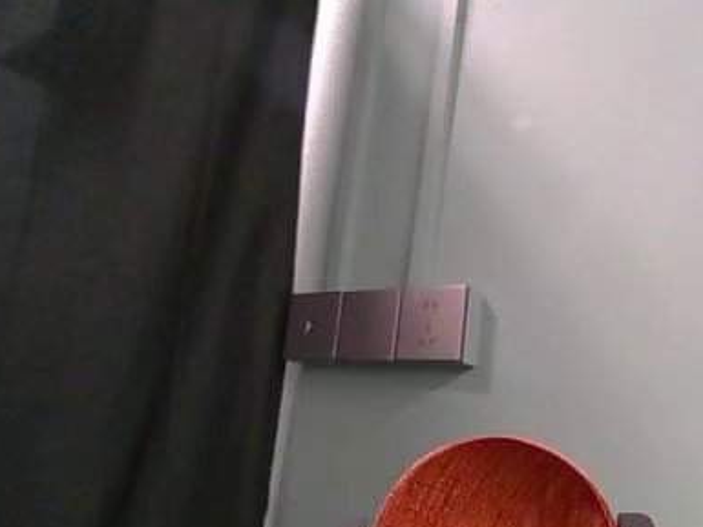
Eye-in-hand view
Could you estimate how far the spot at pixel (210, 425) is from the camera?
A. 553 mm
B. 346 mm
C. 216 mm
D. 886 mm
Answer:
D. 886 mm
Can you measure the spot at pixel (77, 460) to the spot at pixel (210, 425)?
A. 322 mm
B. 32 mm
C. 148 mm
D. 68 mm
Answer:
C. 148 mm
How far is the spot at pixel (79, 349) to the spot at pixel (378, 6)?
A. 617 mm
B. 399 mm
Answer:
A. 617 mm
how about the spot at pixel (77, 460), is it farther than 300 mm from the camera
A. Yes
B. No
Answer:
A. Yes
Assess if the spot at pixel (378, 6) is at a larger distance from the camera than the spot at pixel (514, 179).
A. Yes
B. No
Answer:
A. Yes
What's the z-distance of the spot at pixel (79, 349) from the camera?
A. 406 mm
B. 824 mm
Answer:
B. 824 mm
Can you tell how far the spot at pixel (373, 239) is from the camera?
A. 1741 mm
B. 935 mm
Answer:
B. 935 mm
